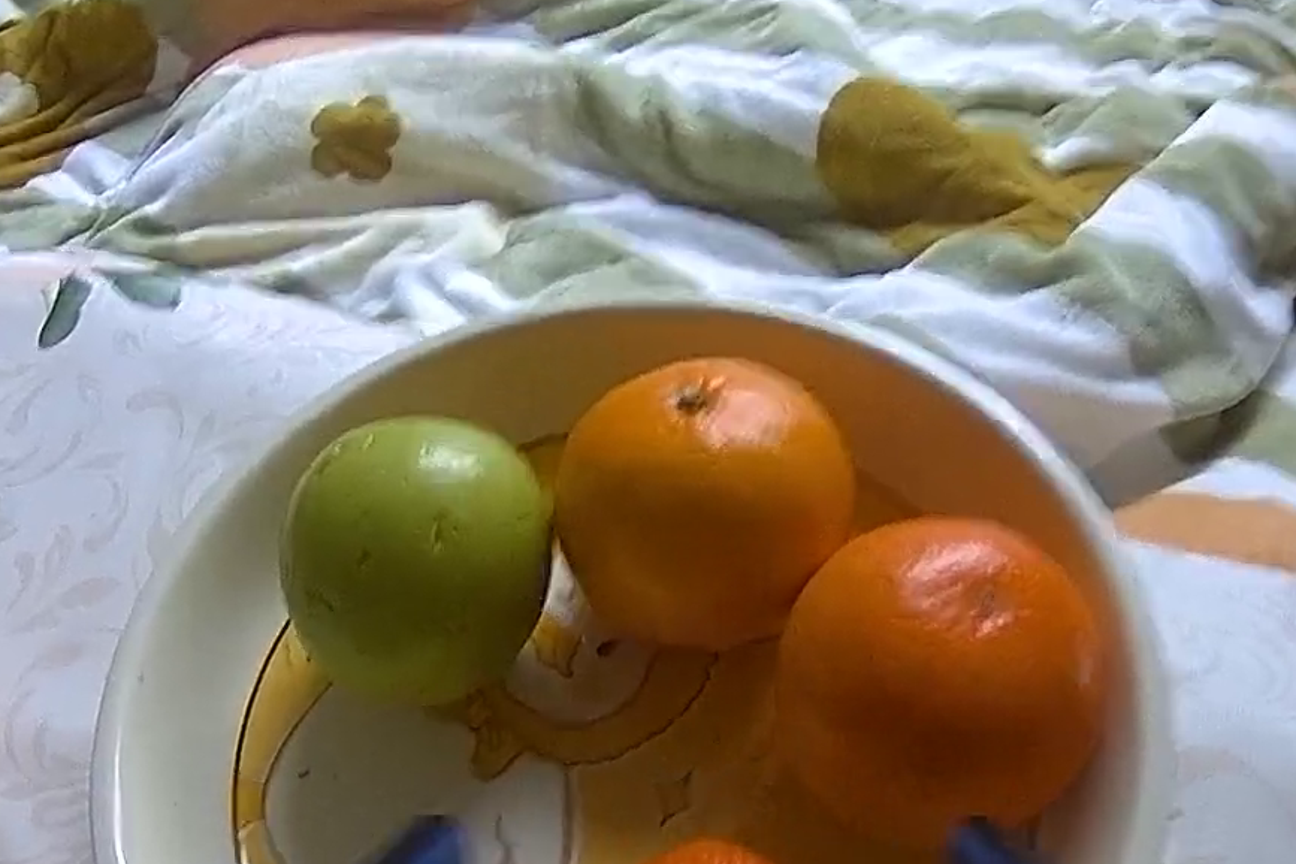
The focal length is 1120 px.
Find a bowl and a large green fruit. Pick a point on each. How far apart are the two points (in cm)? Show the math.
Bowl: at (238, 772), depth ≈ 21.4 cm
Large green fruit: at (422, 522), depth ≈ 19.2 cm
Gap in the image plane ≈ 6.8 cm
Depth gap = 21.4 − 19.2 = 2.2 cm
Total distance = √(gap in the image plane² + depth gap²) = √(6.8² + 2.2²) = 7.1 cm
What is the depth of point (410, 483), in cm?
19.5
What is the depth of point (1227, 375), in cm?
49.5
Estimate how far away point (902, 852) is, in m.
0.197
